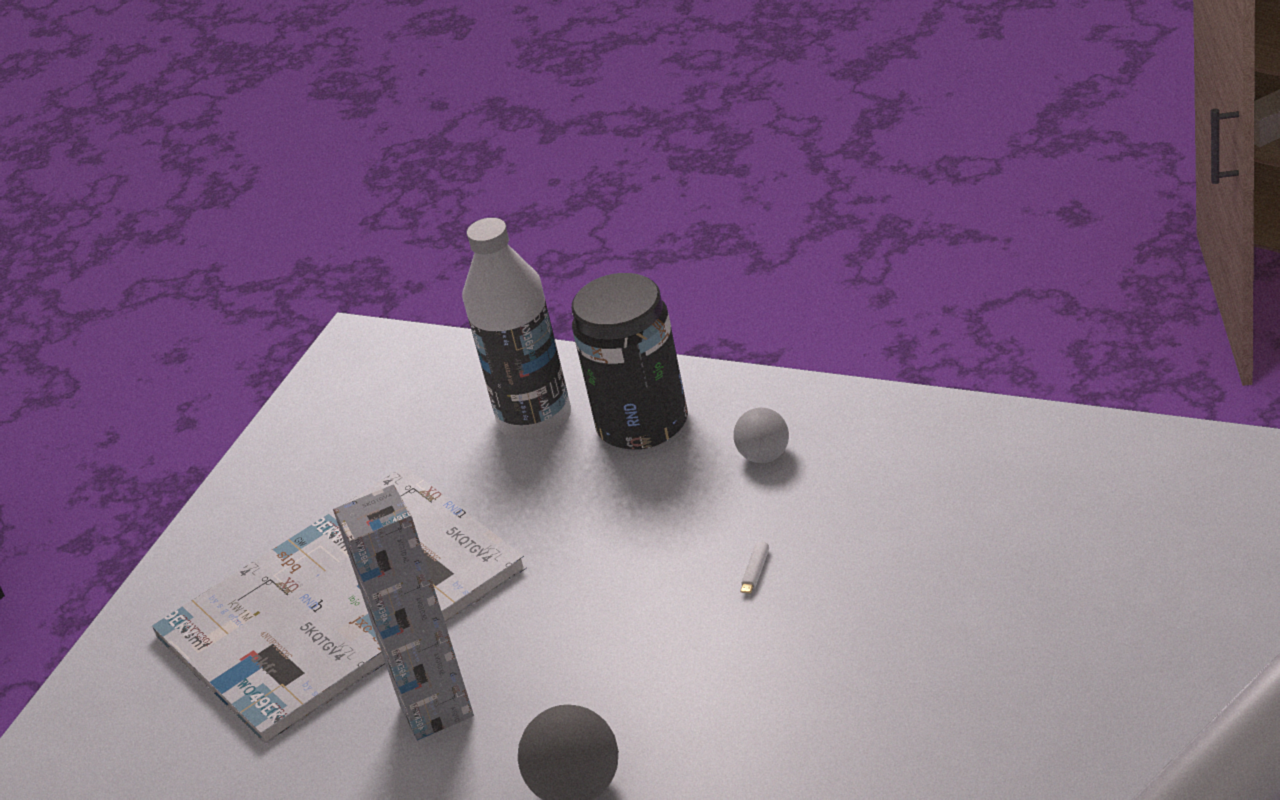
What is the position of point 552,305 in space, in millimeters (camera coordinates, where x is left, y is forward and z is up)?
(140, 3522, 151)

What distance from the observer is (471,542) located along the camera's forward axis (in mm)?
1667

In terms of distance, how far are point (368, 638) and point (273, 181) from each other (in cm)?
247.1

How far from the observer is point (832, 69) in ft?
12.93

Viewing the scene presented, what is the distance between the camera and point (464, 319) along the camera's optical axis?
3533 mm

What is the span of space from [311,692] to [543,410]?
0.32m

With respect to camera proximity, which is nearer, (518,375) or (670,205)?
(518,375)

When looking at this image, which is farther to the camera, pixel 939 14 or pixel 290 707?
pixel 939 14

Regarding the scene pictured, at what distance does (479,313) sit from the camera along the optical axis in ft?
5.58

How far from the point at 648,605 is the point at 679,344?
5.910ft

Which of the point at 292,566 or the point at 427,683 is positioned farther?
the point at 292,566

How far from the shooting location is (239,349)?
11.724 ft

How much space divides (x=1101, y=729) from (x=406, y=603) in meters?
0.46

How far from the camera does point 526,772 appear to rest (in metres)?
1.44

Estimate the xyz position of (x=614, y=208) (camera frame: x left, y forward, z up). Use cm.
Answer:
(4.3, 371.0, 32.2)

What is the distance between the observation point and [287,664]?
159.7 cm

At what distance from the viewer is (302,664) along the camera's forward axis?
159.5 centimetres
